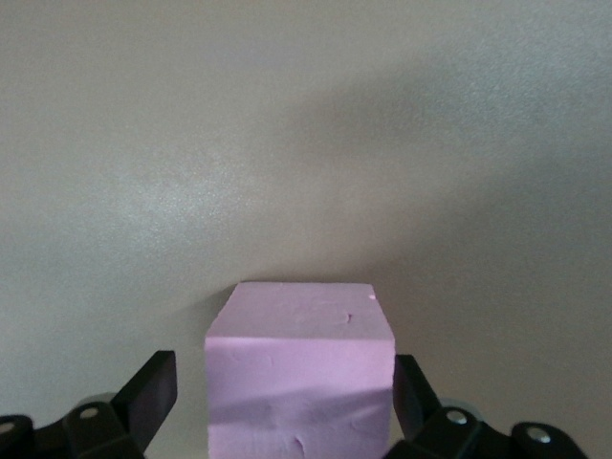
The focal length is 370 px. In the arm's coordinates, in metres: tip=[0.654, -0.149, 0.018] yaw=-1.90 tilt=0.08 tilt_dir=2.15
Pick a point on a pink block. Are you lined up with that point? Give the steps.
Pink block: pixel (300, 354)
Spot straight below the gripper: (285, 373)
Offset right in the image ≈ 0.011 m
Offset up in the image ≈ 0.027 m
Image right, in the arm's axes = (cos(yaw), sin(yaw)) = (cos(-1.90), sin(-1.90)) = (-0.323, -0.946)
Image up, in the arm's axes = (-sin(yaw), cos(yaw)) = (0.946, -0.323)
Move = offset right × image right + offset up × image up = 0.011 × (-0.323, -0.946) + 0.027 × (0.946, -0.323) = (0.022, -0.019) m
Target = tip + move = (0.654, -0.149) + (0.022, -0.019) = (0.676, -0.168) m
Distance to move = √(0.022² + (-0.019)²) = 0.029 m
Lined up (within 0.02 m)? 0.029 ≥ 0.02, so no
